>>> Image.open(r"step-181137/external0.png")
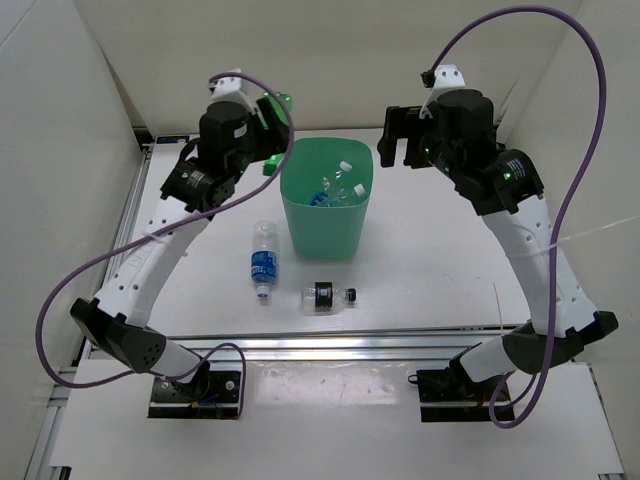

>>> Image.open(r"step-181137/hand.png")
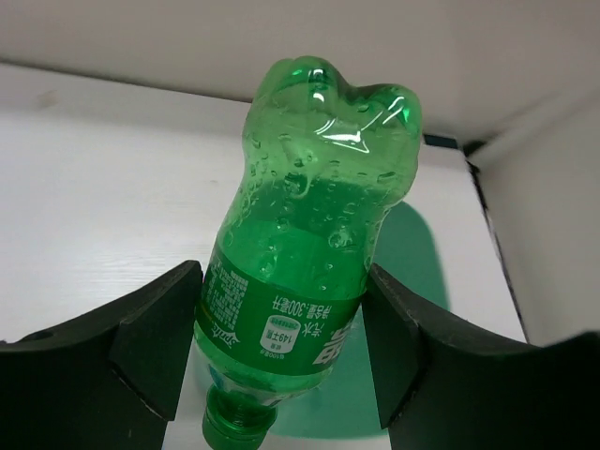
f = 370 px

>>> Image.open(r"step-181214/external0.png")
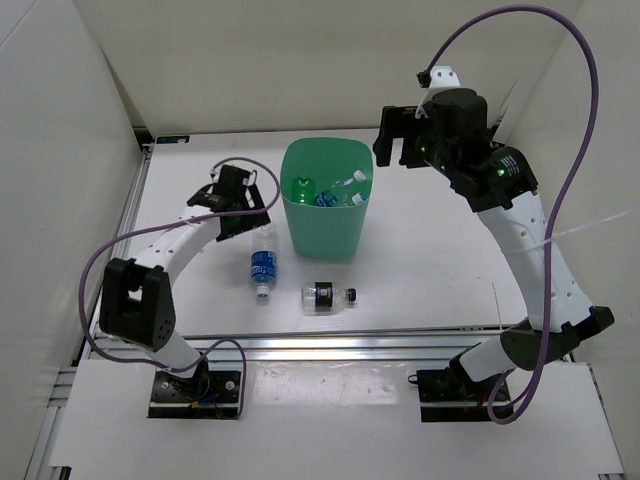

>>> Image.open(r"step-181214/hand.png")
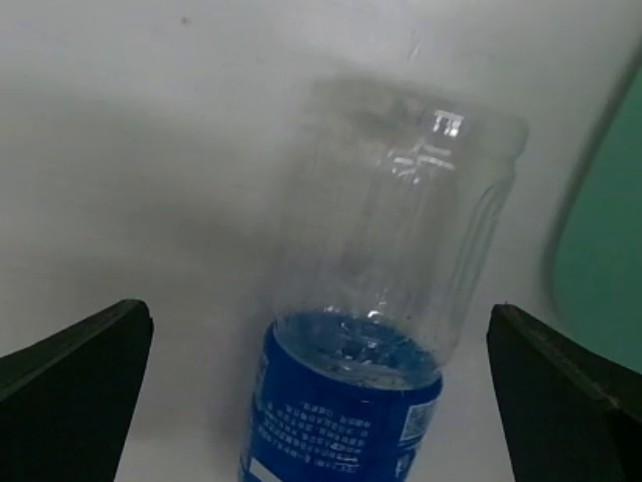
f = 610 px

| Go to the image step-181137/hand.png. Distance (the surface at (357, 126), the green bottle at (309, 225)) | 1.3 inches |
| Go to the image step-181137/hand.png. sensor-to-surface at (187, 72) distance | 22.8 inches |
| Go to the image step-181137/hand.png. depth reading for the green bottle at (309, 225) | 4.5 inches |
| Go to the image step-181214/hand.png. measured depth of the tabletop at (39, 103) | 8.4 inches |
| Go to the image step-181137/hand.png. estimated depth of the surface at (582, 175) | 27.8 inches |
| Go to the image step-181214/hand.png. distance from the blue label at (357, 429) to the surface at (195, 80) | 5.2 inches |
